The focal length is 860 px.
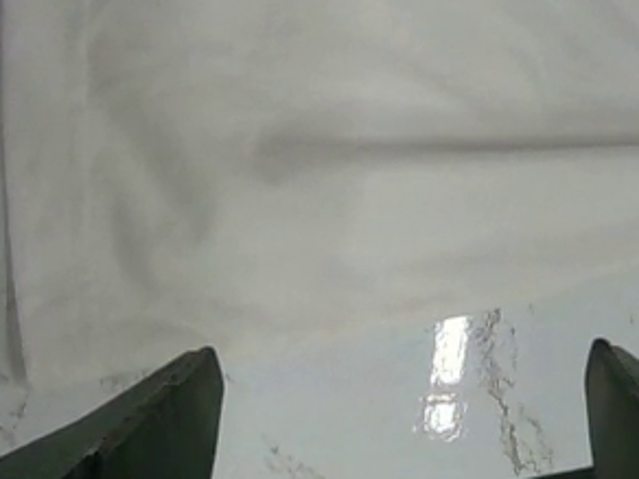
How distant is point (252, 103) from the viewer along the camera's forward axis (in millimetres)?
312

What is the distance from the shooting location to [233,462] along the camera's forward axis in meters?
0.335

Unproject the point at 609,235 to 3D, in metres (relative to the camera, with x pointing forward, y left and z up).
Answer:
(0.397, -0.138, 0.002)

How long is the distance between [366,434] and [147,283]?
116mm

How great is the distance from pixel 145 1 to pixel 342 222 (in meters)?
0.108

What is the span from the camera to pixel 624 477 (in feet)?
0.384

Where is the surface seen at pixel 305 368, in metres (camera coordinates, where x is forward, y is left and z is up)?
(0.341, 0.005, -0.051)

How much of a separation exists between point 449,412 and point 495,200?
0.315ft

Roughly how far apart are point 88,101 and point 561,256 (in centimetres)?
21.7

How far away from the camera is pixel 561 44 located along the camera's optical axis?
366 mm

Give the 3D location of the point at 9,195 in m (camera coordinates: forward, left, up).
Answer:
(0.283, 0.098, 0.014)

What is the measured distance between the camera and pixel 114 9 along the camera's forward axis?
0.287m

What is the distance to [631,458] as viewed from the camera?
0.373ft

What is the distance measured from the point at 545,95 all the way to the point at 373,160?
0.089 m

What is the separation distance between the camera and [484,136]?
1.173ft

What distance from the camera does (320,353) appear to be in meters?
0.342

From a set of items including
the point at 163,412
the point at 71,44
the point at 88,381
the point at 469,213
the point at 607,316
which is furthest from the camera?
the point at 607,316

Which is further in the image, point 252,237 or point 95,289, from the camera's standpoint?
point 252,237

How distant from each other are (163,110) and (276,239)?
0.207 feet

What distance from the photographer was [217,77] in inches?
12.01

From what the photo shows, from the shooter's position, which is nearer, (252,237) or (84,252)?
(84,252)

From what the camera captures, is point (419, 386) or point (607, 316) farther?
point (607, 316)

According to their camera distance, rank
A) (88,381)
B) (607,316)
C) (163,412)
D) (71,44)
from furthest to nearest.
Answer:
(607,316) > (88,381) > (71,44) > (163,412)
